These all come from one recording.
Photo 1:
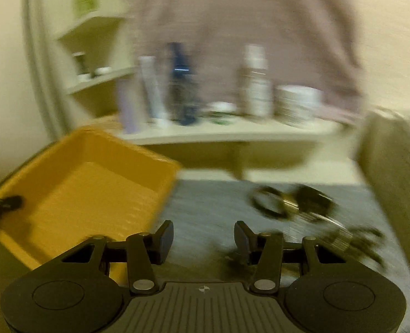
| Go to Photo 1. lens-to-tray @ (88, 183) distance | 31cm |
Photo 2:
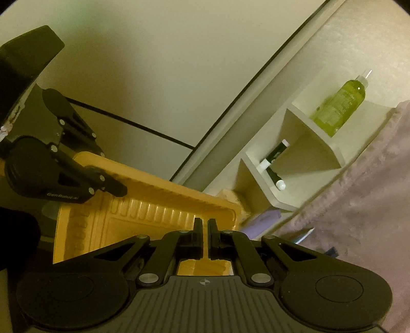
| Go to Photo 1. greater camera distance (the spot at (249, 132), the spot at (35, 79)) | The spot at (35, 79) |
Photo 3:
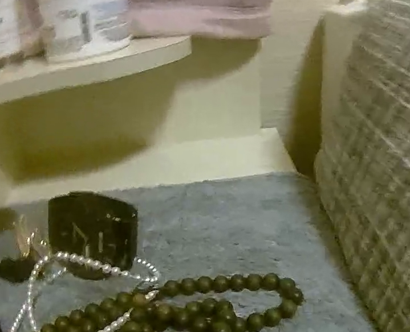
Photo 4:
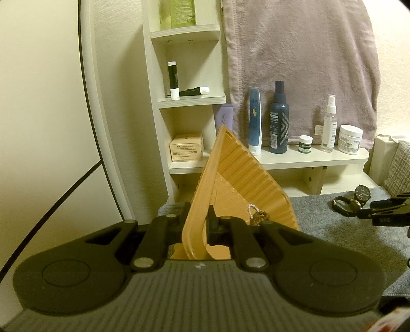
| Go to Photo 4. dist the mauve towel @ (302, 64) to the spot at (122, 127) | 43cm |
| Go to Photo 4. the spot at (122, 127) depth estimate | 42cm |
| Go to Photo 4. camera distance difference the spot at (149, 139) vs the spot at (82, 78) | 14cm |
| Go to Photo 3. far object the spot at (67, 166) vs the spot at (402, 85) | The spot at (67, 166) |
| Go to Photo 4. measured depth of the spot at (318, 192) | 40cm |
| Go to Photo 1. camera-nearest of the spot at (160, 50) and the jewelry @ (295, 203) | The jewelry @ (295, 203) |
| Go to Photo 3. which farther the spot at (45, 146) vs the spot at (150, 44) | The spot at (45, 146) |
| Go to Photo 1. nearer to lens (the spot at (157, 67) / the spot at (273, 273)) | The spot at (273, 273) |
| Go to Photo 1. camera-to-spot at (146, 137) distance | 36cm |
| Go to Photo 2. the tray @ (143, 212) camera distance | 27cm |
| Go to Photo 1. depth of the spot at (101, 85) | 42cm |
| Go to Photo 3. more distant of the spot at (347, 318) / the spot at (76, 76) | The spot at (76, 76) |
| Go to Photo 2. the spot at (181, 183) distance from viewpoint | 61cm |
